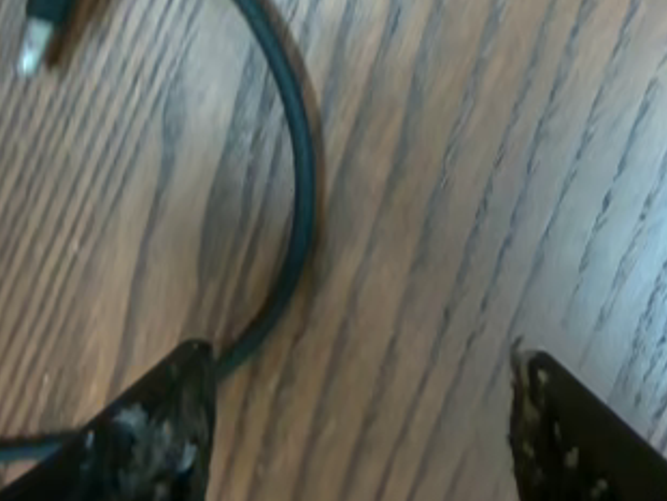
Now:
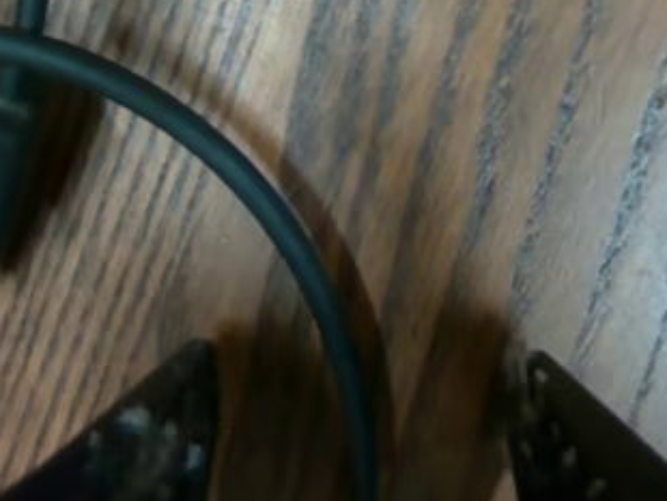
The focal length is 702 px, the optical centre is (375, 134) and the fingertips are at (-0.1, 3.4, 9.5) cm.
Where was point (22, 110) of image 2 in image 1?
out of view
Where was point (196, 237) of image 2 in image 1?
[192, 44]
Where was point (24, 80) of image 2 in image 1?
out of view
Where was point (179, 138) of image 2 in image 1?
out of view
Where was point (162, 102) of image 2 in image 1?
out of view
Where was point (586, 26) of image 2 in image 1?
out of view
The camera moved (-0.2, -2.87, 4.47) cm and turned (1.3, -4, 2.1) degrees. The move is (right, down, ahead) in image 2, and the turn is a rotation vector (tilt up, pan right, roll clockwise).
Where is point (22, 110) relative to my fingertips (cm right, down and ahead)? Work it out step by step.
Match in image 1: out of view, so can't triangulate
Depth: about 8.8 cm
Right of the camera = (x - centre x) * depth / focal length = (22 - 375) * 8.8 / 702 = -4.4 cm
Down from the camera = (y - centre y) * depth / focal length = (110 - 134) * 8.8 / 702 = -0.3 cm
From the fingertips = (right, down, depth) - fingertips = (-4.4, -0.3, 8.8) - (-0.1, 3.4, 9.5) = (-4.3, -3.7, -0.7) cm
Between the fingers? no
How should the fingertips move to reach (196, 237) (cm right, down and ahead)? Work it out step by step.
Match in image 1: (192, 44)
Lens distortion: small
With the camera's turn undone = (192, 44) rotated by (-1.3, 4, -2.1) degrees = (241, 67)
Parallax in y = 67 - 237 = -170 px
Pixels from centre = 67 - 134 = -67 px
Depth = (focal length * move down - pixels from centre * move ahead) / parallax = (702 * (-2.87) - (-67) * 4.47) / (-170) = (-2014.74 - (-299.49)) / (-170) = -1715.25 / (-170) = 10.1 cm
Right of the camera = (x - centre x) * depth / focal length = (196 - 375) * 10.1 / 702 = -2.6 cm
Down from the camera = (y - centre y) * depth / focal length = (237 - 134) * 10.1 / 702 = 1.5 cm
From the fingertips = (right, down, depth) - fingertips = (-2.6, 1.5, 10.1) - (-0.1, 3.4, 9.5) = (-2.5, -1.9, 0.6) cm
Between the fingers? maybe
